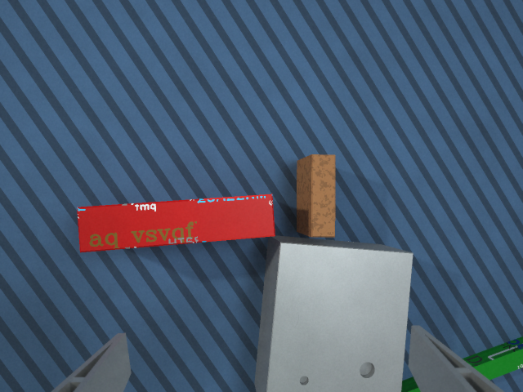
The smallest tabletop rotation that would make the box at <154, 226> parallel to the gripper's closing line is 2 deg.
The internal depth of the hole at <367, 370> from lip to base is 0.004 m.
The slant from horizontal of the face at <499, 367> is 0 deg.
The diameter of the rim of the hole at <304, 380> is 0.006 m.
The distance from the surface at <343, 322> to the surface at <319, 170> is 0.097 m.
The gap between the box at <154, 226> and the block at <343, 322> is 0.007 m.
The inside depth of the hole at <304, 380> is 0.003 m.
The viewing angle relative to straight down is 8 deg.
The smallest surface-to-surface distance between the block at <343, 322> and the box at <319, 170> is 0.004 m.
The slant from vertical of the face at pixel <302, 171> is 0 deg.
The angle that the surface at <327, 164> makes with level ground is 0 deg.
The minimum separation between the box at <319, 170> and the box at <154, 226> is 0.026 m.
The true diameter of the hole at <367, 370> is 0.010 m.
